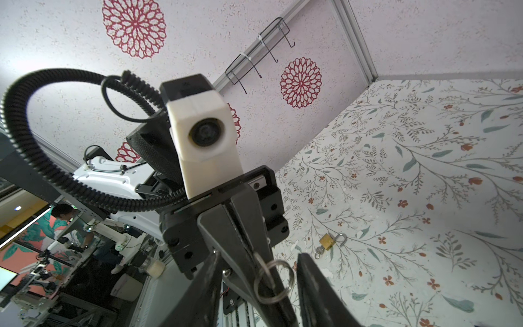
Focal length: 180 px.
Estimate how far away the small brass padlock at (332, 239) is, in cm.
37.6
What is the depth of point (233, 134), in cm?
11.8
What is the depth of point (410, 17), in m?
0.49
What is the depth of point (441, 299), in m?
0.24
